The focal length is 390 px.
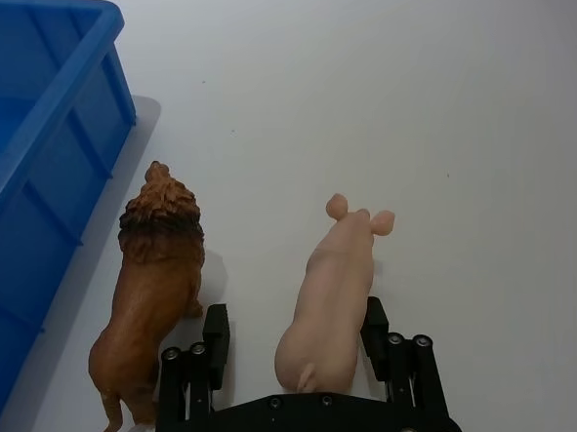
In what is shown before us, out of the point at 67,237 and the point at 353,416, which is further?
the point at 67,237

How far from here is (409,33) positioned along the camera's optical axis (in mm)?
333

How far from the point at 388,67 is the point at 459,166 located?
105 millimetres

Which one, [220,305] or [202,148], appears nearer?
[220,305]

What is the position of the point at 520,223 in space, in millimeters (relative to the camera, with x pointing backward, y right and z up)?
(-235, 142, -5)

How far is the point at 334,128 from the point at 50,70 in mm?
190

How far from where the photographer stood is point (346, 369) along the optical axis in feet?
0.50

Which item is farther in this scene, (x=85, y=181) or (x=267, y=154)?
(x=267, y=154)

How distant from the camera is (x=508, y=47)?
0.33 metres

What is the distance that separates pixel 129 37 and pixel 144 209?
0.779 feet

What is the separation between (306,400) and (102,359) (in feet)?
0.23

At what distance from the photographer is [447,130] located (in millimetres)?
275

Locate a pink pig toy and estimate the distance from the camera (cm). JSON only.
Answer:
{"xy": [333, 304], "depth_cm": 16.0}

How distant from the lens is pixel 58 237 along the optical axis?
0.627ft

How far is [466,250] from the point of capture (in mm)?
223

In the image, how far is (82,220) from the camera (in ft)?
0.70

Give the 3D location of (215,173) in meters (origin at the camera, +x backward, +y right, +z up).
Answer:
(-0.246, -0.047, 0.028)

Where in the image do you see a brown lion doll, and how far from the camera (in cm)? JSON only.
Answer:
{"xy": [153, 283], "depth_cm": 14.2}

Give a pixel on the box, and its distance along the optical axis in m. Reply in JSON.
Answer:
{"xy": [31, 158], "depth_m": 0.156}

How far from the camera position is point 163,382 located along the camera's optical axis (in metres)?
0.14
